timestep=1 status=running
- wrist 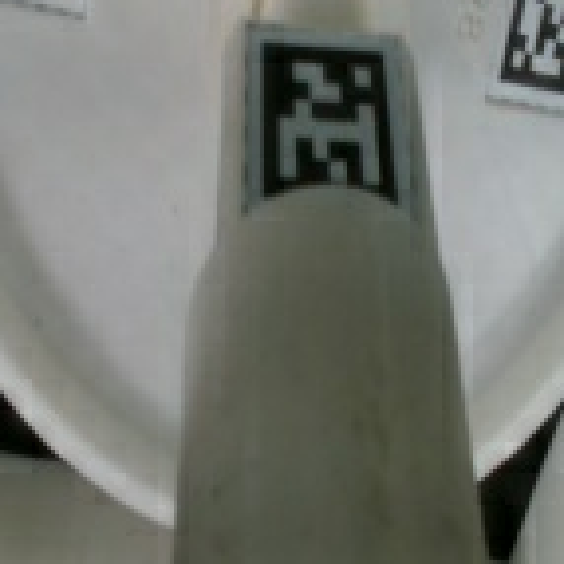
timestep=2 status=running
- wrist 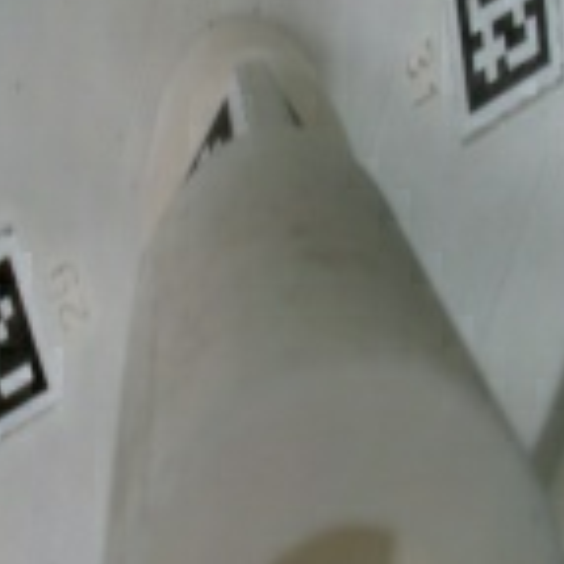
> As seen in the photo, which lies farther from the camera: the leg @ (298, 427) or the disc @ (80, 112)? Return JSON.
{"value": "disc"}
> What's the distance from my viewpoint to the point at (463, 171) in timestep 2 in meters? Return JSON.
{"value_m": 0.147}
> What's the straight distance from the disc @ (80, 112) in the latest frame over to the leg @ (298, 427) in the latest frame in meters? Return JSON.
{"value_m": 0.101}
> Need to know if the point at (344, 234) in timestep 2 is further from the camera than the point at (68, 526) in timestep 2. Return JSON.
{"value": false}
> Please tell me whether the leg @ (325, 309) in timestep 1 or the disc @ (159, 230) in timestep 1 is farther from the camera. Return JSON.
{"value": "disc"}
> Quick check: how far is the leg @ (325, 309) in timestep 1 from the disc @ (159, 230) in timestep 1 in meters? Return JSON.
{"value_m": 0.092}
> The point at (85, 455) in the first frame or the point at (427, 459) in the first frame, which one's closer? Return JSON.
{"value": "point at (427, 459) in the first frame"}
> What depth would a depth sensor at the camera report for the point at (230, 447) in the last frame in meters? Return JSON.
{"value_m": 0.047}
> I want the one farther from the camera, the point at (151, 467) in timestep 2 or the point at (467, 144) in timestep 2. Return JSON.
{"value": "point at (467, 144) in timestep 2"}
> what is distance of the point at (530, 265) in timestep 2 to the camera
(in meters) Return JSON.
{"value_m": 0.154}
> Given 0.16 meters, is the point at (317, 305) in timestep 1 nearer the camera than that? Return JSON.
{"value": true}
